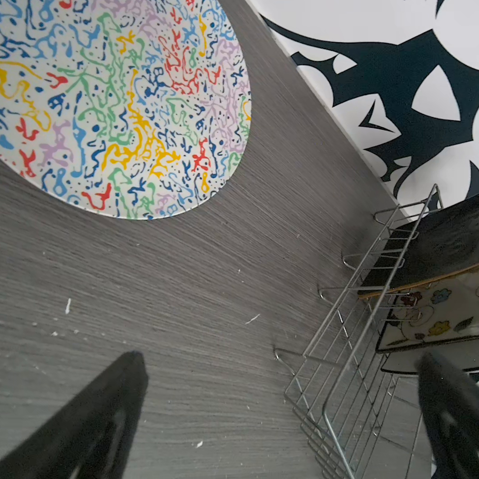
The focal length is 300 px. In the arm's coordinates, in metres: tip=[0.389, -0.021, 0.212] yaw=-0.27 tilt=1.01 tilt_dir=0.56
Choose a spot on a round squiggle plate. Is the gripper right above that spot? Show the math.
Round squiggle plate: pixel (82, 43)
Spot straight below the gripper: (81, 313)
Gap right in the image ~ -0.024 m
Gap up in the image ~ 0.193 m
Image right, in the arm's axes = (cos(yaw), sin(yaw)) = (cos(-0.27), sin(-0.27)) = (0.964, -0.267)
Image up, in the arm's axes = (-sin(yaw), cos(yaw)) = (0.267, 0.964)
Move = gap right * image right + gap up * image up = -0.024 * (0.964, -0.267) + 0.193 * (0.267, 0.964) = (0.028, 0.192) m
Goal = tip + move = (0.389, -0.021) + (0.028, 0.192) = (0.417, 0.171) m
Distance to move = sqrt(0.028**2 + 0.192**2) = 0.194 m
Lined up (within 0.02 m)? 0.194 >= 0.02, so no
